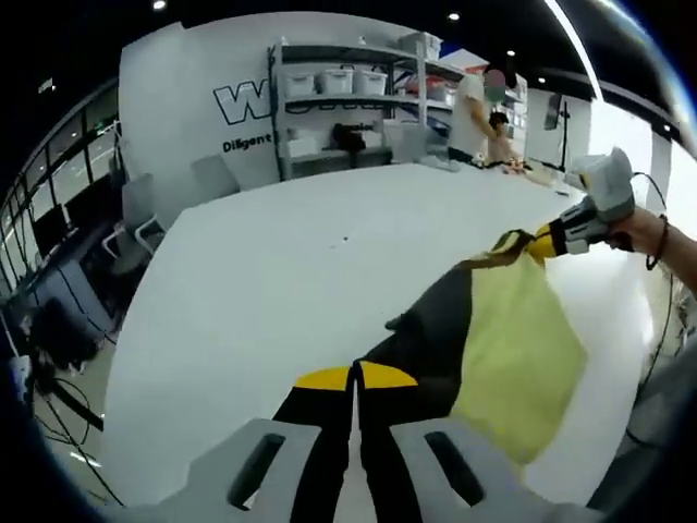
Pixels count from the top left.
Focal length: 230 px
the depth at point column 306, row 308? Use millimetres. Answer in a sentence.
From the lens, point column 306, row 308 is about 302 millimetres away.
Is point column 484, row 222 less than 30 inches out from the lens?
yes
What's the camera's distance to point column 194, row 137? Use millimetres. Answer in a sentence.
In camera coordinates, point column 194, row 137 has a depth of 1687 millimetres.
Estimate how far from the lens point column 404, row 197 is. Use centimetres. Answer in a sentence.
The z-distance from the camera to point column 404, row 197 is 65.1 centimetres.
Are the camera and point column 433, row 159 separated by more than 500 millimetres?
yes
